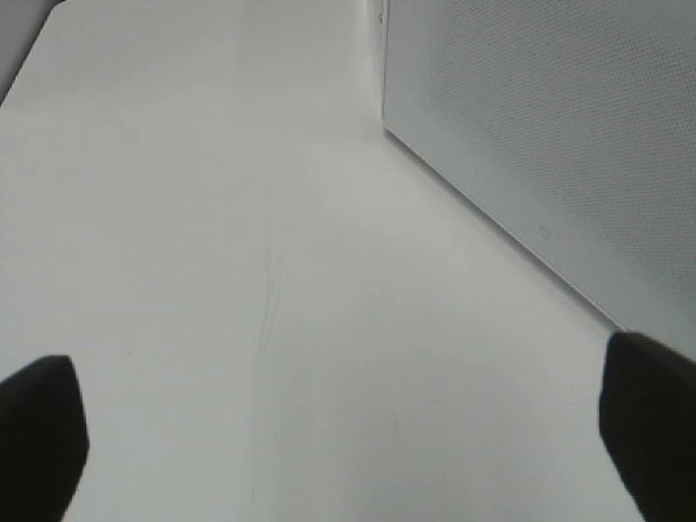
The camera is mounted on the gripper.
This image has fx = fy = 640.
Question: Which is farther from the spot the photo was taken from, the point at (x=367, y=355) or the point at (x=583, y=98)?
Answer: the point at (x=367, y=355)

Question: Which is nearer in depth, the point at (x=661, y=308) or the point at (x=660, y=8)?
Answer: the point at (x=660, y=8)

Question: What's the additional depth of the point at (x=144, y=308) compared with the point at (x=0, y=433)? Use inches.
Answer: 13.4 inches

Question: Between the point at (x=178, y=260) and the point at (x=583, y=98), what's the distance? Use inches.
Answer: 11.4 inches

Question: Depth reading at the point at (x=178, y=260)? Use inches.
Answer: 18.3 inches

